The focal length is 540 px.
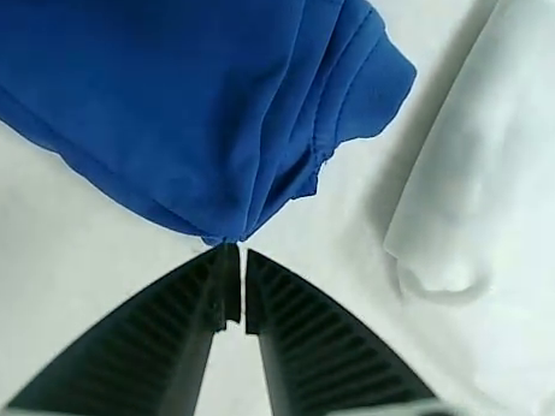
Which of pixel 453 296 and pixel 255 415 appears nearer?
pixel 453 296

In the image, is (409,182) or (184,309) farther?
(409,182)

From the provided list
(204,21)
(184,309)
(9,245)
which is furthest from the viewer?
(9,245)

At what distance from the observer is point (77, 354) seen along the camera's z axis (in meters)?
0.093

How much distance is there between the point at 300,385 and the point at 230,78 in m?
0.109

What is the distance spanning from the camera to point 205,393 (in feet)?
0.745

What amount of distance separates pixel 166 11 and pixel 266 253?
0.315 ft

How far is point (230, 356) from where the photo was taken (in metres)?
0.223

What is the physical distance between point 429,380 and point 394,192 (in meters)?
0.087

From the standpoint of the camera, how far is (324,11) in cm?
16.3

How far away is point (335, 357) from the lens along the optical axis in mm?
95

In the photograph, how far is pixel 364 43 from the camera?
6.69 inches

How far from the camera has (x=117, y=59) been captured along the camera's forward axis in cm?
17.1

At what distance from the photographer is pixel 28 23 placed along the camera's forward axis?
0.167 m

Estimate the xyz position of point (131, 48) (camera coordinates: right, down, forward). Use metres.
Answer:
(-0.046, -0.051, 0.170)

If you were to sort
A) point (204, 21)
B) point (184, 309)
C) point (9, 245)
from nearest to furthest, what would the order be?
point (184, 309) → point (204, 21) → point (9, 245)

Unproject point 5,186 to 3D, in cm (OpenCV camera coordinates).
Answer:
(-9.7, -0.8, 19.3)

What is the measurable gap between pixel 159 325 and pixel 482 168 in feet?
0.431

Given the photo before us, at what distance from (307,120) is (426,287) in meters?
0.074

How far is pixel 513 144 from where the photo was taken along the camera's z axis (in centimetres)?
19.0

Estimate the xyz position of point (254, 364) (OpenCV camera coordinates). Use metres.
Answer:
(-0.009, 0.064, 0.226)

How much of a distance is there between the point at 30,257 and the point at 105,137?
6.1cm

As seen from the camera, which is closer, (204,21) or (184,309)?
(184,309)
